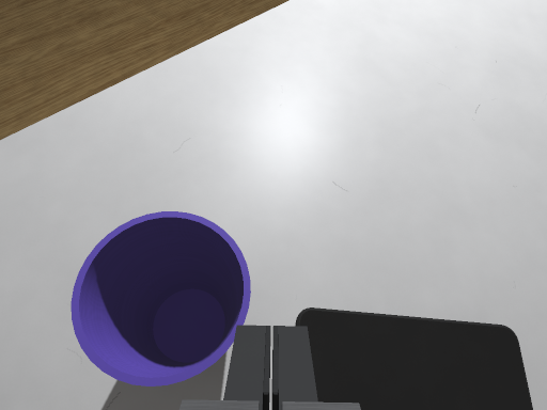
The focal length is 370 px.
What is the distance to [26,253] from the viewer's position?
251 mm

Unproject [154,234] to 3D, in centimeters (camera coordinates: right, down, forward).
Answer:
(-5.7, 1.4, 18.0)

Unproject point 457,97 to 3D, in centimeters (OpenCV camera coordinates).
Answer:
(17.2, -10.0, 34.9)

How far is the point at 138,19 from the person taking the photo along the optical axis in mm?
1566

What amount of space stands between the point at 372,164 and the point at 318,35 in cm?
15.4

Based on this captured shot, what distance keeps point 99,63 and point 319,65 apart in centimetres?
136.8

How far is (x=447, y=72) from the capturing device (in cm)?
36.3

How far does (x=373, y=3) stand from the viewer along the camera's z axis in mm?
400

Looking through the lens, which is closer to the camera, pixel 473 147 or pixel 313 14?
pixel 473 147

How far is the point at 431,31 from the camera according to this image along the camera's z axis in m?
0.388

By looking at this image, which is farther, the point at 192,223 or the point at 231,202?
the point at 231,202

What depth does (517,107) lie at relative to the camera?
0.349 meters

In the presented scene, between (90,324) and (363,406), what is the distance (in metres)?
0.160

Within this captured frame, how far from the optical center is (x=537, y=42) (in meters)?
0.394

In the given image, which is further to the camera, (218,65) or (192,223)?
(218,65)

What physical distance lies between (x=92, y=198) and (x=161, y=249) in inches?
4.44

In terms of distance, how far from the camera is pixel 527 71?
1.223 feet
